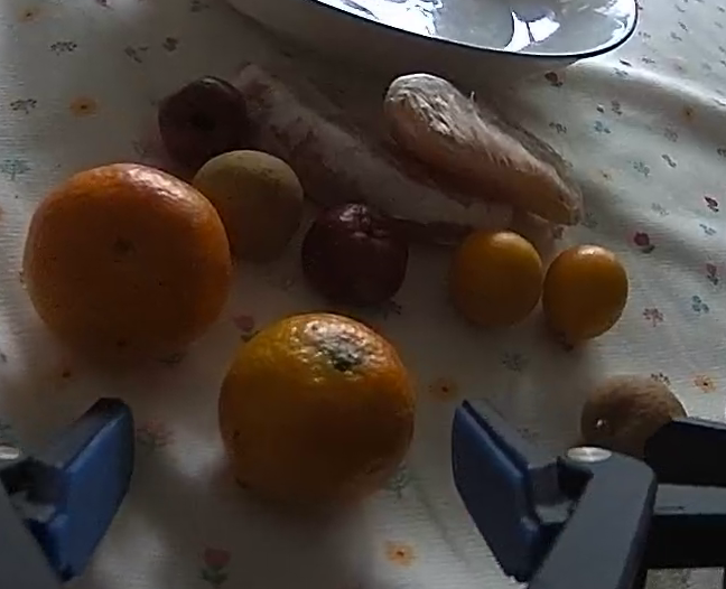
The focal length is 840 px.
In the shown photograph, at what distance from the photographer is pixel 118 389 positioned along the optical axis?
6.65 inches

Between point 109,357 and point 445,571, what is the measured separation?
0.083 meters

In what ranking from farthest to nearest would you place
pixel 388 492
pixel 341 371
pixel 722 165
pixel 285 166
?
pixel 722 165 → pixel 285 166 → pixel 388 492 → pixel 341 371

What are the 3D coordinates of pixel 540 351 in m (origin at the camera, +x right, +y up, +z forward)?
(0.048, -0.016, 0.221)

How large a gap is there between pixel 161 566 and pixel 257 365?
1.67 inches

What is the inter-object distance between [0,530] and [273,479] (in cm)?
8.3

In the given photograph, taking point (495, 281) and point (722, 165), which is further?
point (722, 165)

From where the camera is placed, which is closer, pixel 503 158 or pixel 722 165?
pixel 503 158

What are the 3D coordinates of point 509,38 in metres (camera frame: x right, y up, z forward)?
(0.060, 0.101, 0.319)

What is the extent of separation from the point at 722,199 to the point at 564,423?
0.151m

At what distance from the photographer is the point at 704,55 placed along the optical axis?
39.0 centimetres

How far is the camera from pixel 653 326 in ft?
0.799

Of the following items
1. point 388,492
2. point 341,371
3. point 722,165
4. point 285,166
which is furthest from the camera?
point 722,165

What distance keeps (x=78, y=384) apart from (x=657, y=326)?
0.552 feet

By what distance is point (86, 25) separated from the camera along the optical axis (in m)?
0.241

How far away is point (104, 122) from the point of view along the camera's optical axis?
21.9 centimetres

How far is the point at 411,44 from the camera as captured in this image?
0.235 m

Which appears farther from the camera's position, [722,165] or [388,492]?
[722,165]

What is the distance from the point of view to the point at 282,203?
20.0cm

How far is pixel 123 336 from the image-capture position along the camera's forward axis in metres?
0.162

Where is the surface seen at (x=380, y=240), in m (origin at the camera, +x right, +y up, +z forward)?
(0.004, 0.013, 0.202)

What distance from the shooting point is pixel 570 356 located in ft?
0.733

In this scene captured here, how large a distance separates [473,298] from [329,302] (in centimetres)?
3.6
